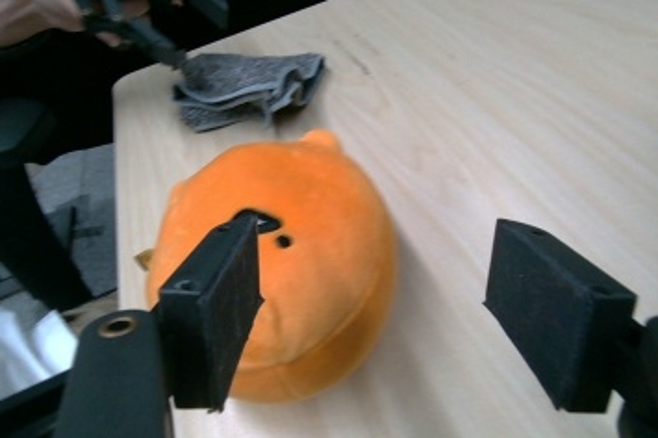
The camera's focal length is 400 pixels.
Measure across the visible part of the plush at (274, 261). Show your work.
Real span: about 12.1 cm
Opposite edges: (201, 170), (357, 365)
Span in the image = sqrt((357 - 201)^2 + (365 - 170)^2) = 250 px
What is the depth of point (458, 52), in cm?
40.2
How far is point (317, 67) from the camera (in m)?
0.411
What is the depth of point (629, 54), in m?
0.351
